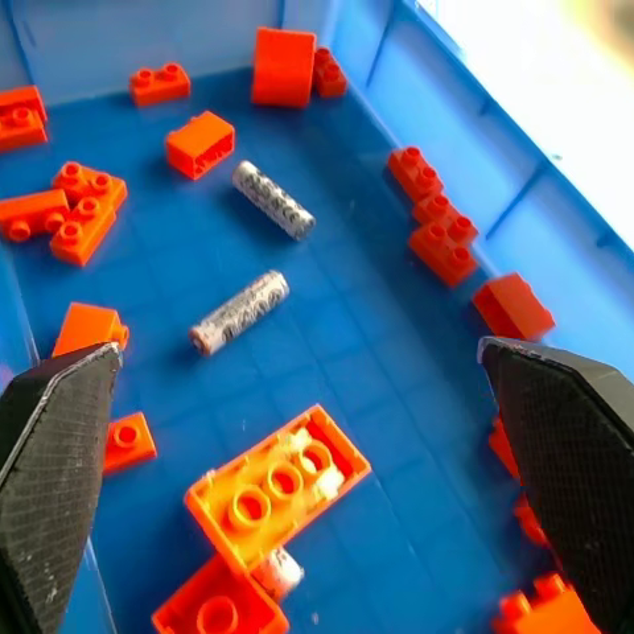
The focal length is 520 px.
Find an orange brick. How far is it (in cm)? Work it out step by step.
Position in the image: (250, 505)
Endpoints: (248, 452), (307, 525)
Size in the image = √((307 − 248)² + (525 − 452)²) = 94 px
True size ≈ 3.1 cm
Distance from the camera = focal length × true size ÷ size in the image = 520 × 3.1 ÷ 94 = 17.1 cm
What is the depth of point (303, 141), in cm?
27.7
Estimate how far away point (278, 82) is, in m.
0.277
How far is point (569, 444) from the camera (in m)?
0.073
